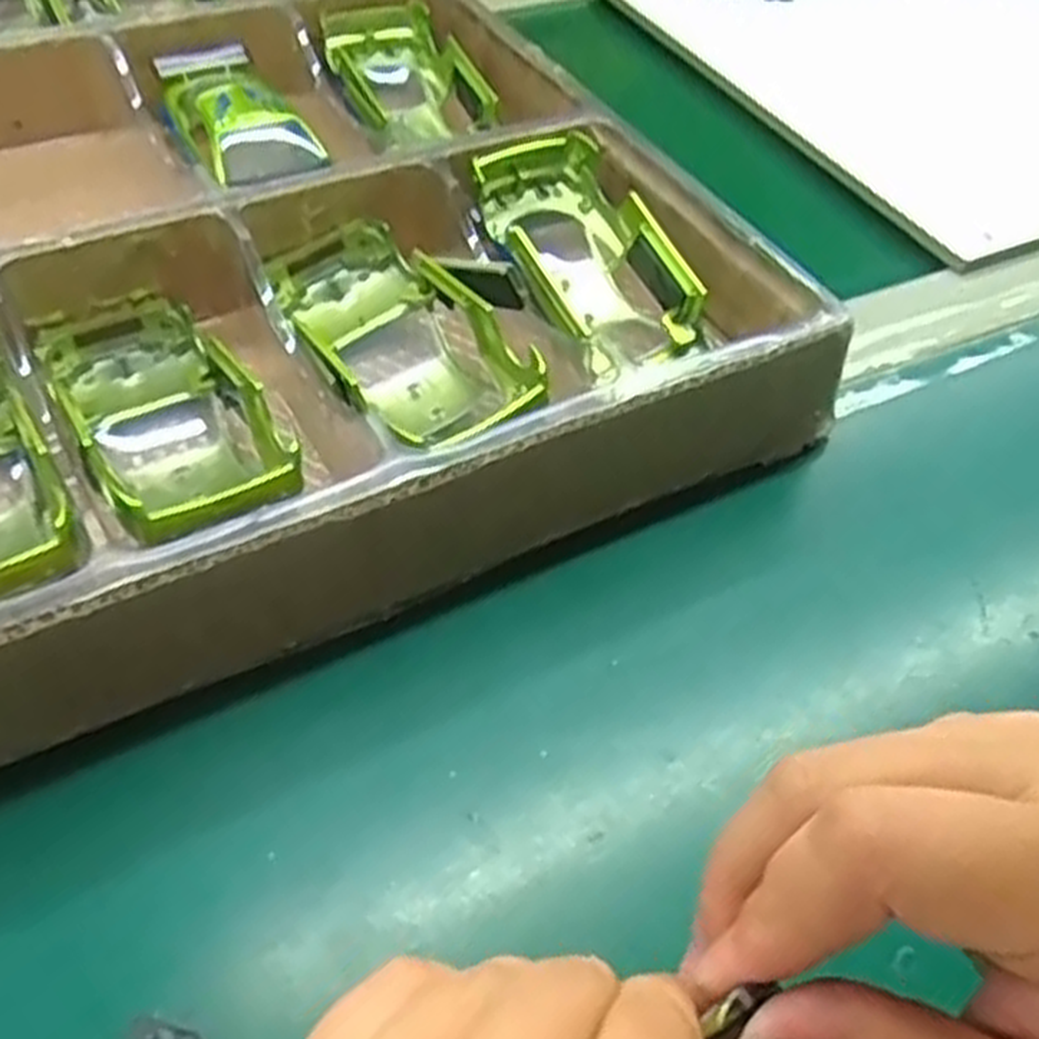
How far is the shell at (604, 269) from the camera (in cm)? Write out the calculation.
Endpoints: (510, 144), (665, 358)
Real span ≈ 10.1 cm
Apparent span = √((665 - 510)² + (358 - 144)²) = 264 px
Focal length ≈ 1070 px
Distance from the camera = focal length × real span / apparent span = 1070 × 10.1 / 264 = 40.9 cm
